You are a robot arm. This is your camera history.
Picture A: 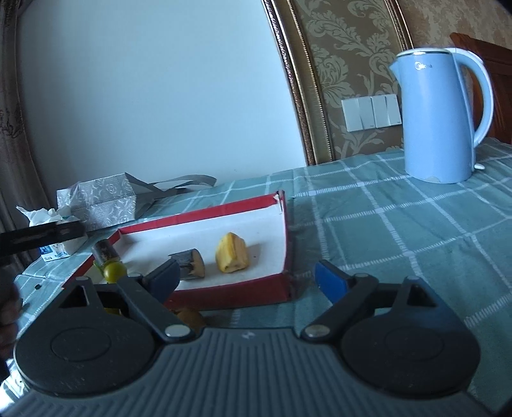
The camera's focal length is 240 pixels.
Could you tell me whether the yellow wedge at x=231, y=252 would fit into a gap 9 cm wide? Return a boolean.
true
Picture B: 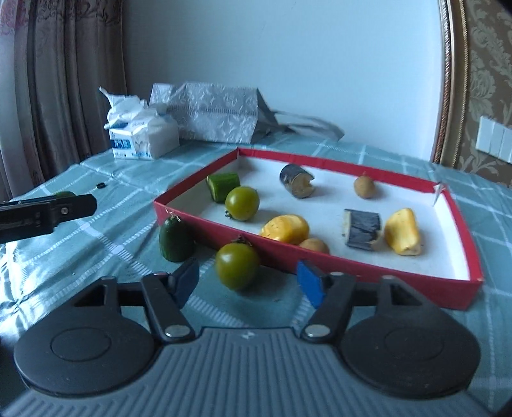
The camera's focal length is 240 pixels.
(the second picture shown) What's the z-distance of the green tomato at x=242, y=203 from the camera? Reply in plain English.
The camera sees the green tomato at x=242, y=203 at a depth of 23.5 cm.
